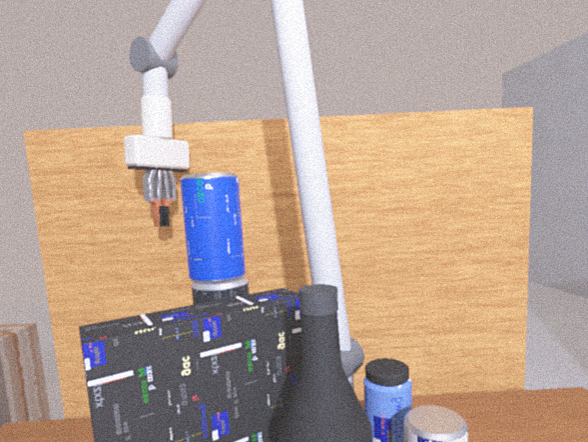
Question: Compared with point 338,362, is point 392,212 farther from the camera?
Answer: Yep.

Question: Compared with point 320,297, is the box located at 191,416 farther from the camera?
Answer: Yep.

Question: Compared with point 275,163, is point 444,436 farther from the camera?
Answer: Nope.

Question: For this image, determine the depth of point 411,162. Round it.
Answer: 34 inches.

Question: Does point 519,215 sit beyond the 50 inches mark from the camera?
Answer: Nope.

